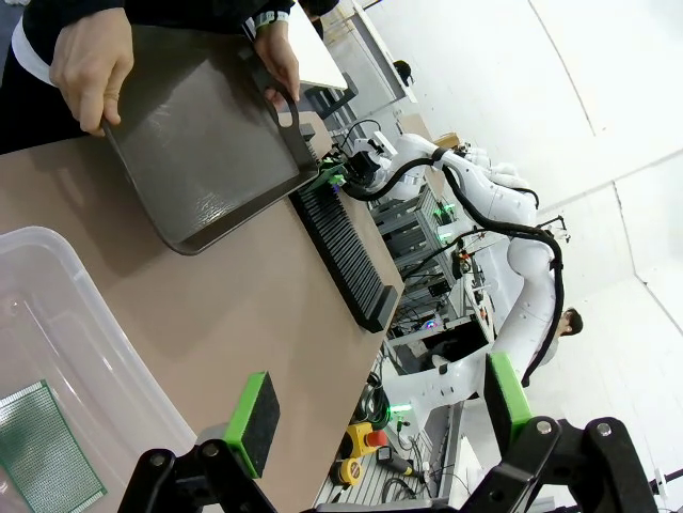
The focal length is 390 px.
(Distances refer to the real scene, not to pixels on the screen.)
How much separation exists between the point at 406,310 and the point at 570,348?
208.7 centimetres

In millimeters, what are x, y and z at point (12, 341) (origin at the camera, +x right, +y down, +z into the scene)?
(-293, 71, 250)

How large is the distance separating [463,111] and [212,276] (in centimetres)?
390.6

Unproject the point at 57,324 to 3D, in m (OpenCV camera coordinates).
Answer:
(-0.254, 0.056, 0.278)

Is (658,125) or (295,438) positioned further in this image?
(658,125)

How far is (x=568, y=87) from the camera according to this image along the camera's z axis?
3.28m

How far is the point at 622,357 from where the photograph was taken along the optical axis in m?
3.02

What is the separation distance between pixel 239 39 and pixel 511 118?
3780mm

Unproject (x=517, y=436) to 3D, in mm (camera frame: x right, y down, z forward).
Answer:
(48, 47, 91)

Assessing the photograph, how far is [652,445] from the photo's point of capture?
207.2 centimetres

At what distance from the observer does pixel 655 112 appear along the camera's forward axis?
9.776 feet

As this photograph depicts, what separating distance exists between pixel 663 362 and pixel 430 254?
2553 millimetres

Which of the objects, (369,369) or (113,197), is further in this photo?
(369,369)

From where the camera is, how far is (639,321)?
3.22 m

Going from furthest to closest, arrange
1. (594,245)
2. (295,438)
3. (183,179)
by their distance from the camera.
(594,245), (295,438), (183,179)

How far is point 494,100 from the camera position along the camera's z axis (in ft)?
11.85

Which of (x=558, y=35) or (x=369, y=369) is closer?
(x=369, y=369)

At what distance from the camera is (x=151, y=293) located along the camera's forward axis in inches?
16.37

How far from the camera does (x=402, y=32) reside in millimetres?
3577

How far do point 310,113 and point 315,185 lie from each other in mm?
314

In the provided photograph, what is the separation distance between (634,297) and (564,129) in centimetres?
206.7

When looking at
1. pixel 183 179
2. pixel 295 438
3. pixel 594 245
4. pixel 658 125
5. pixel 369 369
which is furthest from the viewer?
pixel 594 245

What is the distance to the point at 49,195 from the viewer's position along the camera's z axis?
1.069 feet
